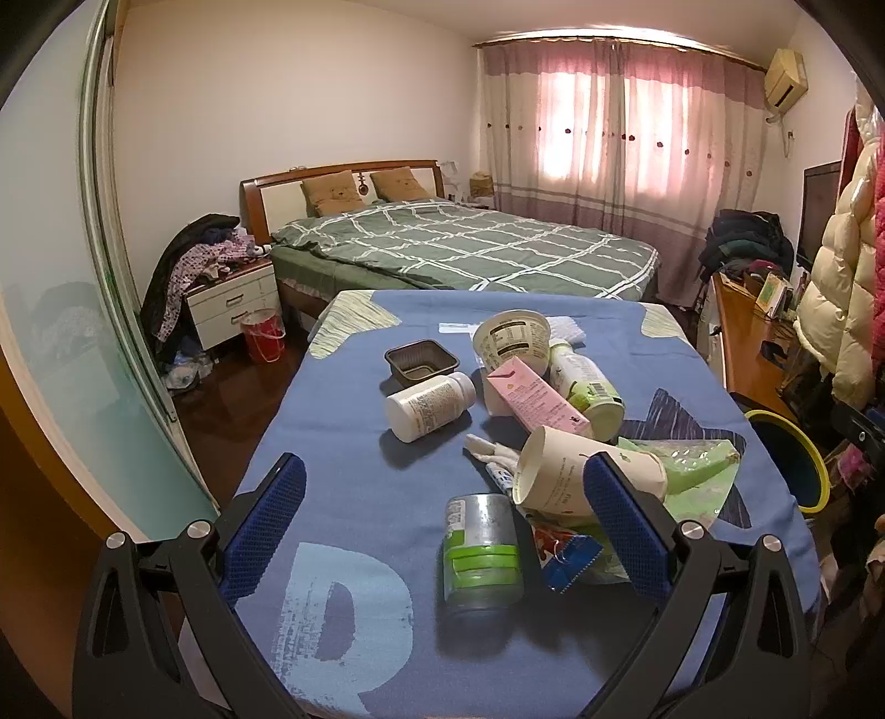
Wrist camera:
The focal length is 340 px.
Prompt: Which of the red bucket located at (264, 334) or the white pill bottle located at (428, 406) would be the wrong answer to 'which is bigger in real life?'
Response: the white pill bottle

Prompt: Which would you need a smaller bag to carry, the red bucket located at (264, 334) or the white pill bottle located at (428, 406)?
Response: the white pill bottle

